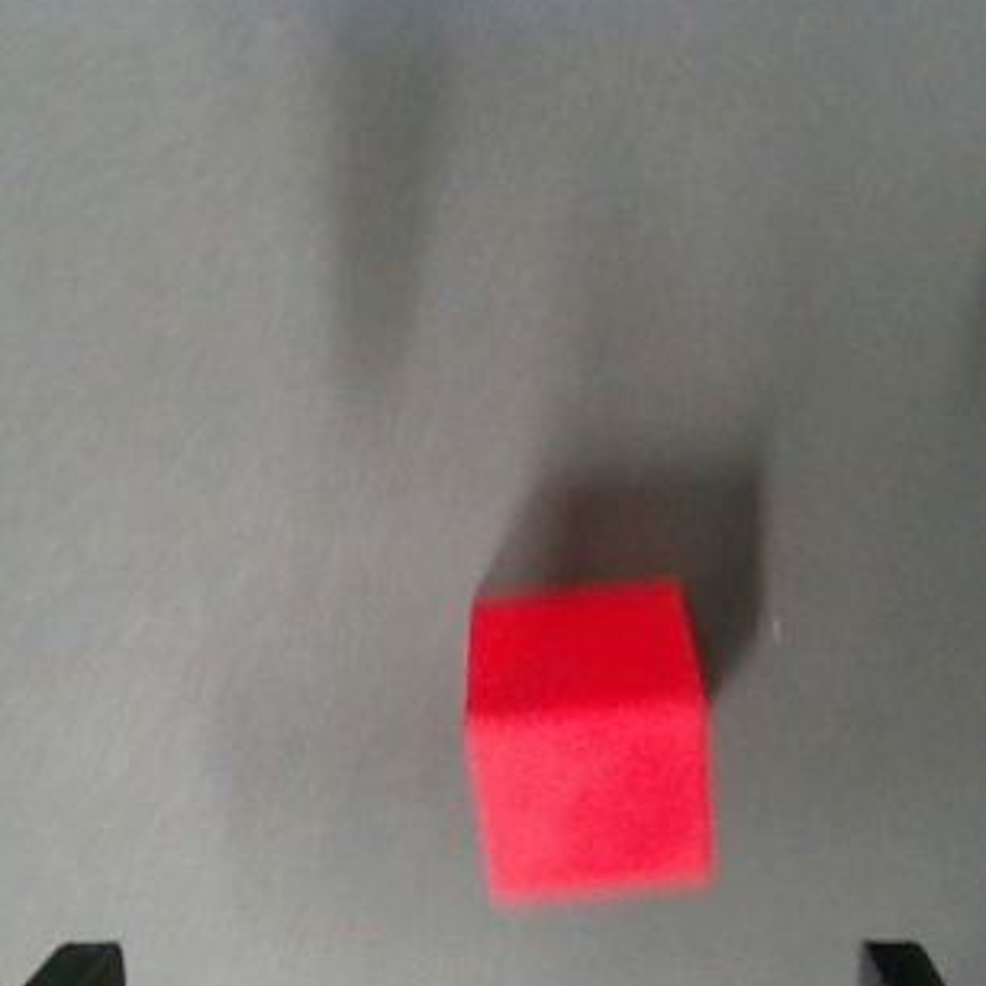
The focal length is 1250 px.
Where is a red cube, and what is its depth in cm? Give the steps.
Pixel: (588, 697)
Endpoints: (573, 590), (600, 892)
Apparent span = sqrt((600 - 573)^2 + (892 - 590)^2) = 303 px
True span: about 4.6 cm
Depth = focal length * true span / apparent span = 1250 * 4.6 / 303 = 19.0 cm
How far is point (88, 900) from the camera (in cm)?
23.1
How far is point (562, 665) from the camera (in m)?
0.183
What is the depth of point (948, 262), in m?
0.178
